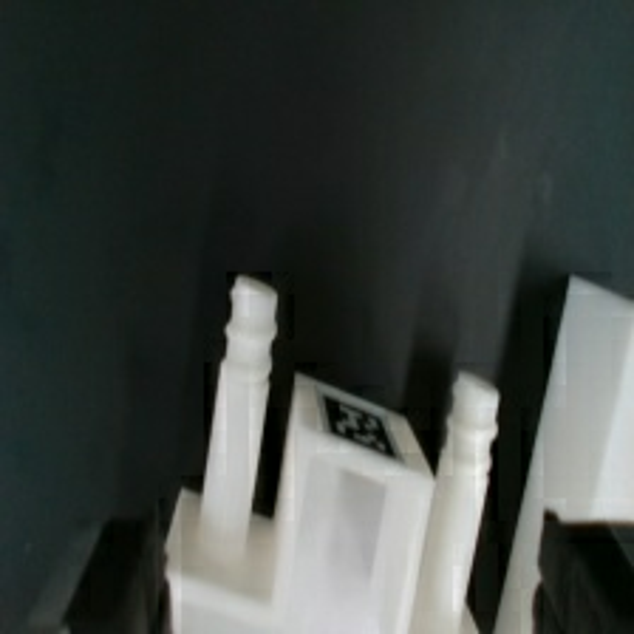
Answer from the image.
1. Can you tell how far the spot at (281, 191) is from the camera?
142 millimetres.
2. What's the depth of the spot at (75, 394) in this frame?
142 millimetres.
3. Along the viewing direction, how far away is the spot at (97, 403)?
143 millimetres.
4. Work out how far the spot at (465, 216) is from the spot at (292, 324).
61 millimetres.
5. Give me the range from the camera to the spot at (346, 261).
146 millimetres.
6. The spot at (578, 247) — depth?
154 millimetres.
7. Is it more than 100 millimetres from the camera to the spot at (292, 324)? (yes/no)
Yes.
8. I'd like the distance from the camera to the spot at (465, 216).
149 millimetres.
